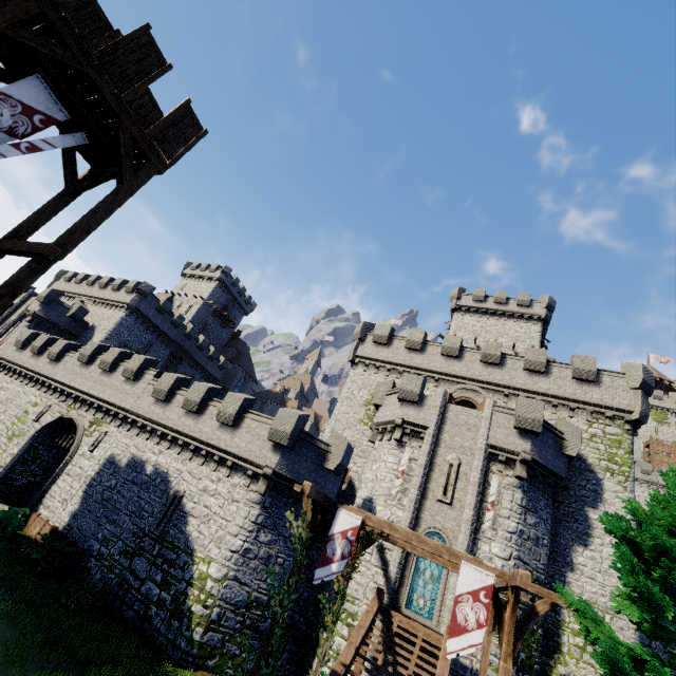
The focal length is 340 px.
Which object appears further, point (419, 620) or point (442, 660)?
point (419, 620)

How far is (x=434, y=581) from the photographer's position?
17047mm

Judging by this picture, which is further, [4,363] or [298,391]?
[298,391]

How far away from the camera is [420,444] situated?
20.8 metres

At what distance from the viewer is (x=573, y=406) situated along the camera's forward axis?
895 inches

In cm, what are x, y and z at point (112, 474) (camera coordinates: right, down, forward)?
(-1406, 853, 2108)

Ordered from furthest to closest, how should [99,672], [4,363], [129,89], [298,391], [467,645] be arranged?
[298,391] > [4,363] > [99,672] > [129,89] > [467,645]

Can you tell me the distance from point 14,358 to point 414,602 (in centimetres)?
3797

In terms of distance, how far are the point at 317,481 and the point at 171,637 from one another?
9085mm

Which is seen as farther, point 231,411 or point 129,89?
point 231,411

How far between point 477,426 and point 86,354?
29984 millimetres

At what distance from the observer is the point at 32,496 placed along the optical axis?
24672 millimetres

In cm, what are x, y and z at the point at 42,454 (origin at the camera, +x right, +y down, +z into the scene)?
(-2237, 884, 2561)

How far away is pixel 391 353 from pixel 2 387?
112 ft

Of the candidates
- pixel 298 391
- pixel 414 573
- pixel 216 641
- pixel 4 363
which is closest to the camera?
pixel 216 641

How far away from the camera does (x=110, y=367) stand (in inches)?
1019

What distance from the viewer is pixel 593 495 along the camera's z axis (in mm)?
19891

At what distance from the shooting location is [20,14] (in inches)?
287

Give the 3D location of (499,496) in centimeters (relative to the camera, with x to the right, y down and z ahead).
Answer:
(870, 858, 1825)

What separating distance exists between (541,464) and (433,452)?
5.79 metres

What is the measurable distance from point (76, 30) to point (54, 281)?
5693cm

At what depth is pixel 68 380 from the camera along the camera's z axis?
26.8 metres

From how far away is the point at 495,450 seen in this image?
19.3 metres
